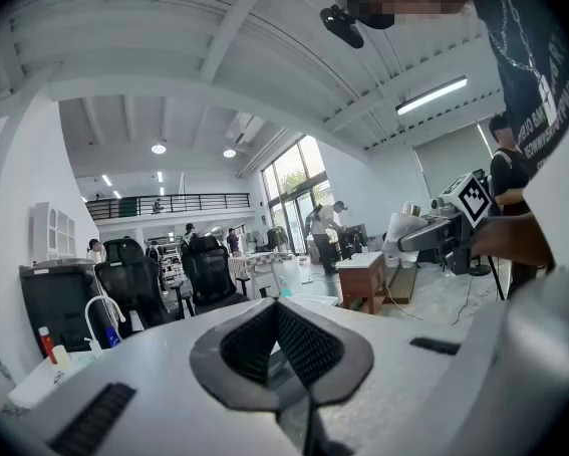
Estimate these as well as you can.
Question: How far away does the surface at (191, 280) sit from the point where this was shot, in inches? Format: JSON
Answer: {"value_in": 55.4}

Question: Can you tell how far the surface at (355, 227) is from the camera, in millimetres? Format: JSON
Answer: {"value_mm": 3421}

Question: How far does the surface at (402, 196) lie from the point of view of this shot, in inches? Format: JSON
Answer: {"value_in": 122.6}

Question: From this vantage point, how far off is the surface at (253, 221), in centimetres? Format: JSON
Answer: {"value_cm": 727.3}

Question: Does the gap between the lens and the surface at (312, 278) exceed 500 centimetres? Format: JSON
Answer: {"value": false}

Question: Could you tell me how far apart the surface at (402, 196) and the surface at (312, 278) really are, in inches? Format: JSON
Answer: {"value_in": 113.6}

